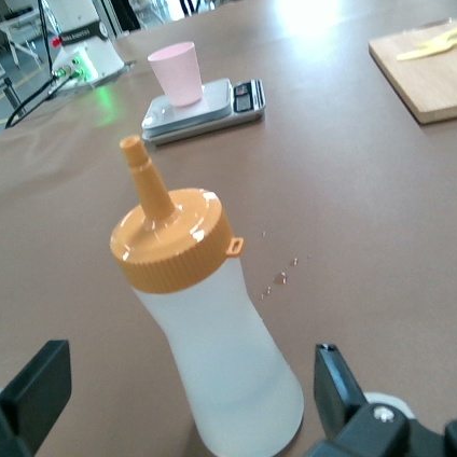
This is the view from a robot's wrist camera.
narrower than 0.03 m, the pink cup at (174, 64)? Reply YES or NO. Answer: NO.
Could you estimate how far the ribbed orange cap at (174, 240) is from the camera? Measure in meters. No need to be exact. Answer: 0.17 m.
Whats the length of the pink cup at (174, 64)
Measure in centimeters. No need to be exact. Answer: 10 cm.
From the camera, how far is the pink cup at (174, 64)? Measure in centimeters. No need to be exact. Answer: 62 cm.
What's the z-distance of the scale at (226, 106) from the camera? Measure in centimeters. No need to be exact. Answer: 64 cm.
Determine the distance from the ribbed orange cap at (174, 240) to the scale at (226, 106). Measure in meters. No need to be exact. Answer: 0.50 m.
